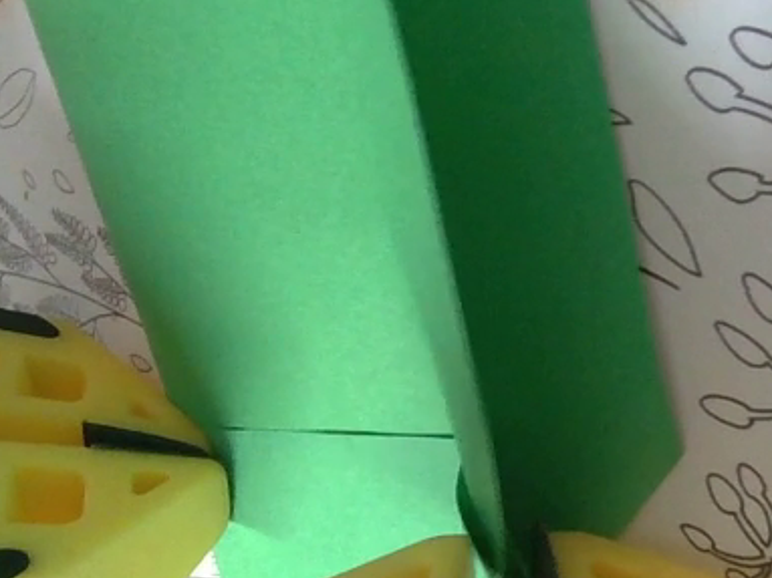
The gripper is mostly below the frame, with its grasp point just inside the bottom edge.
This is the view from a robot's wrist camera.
Query: Compute the lateral displacement of the green paper at (353, 500) from the center of the fingertips. [mm]
Result: It's 22 millimeters left.
Query: How far ahead of your fingertips is the green paper at (353, 500), counting only the way the gripper faces? [mm]
Result: Approx. 21 millimeters.
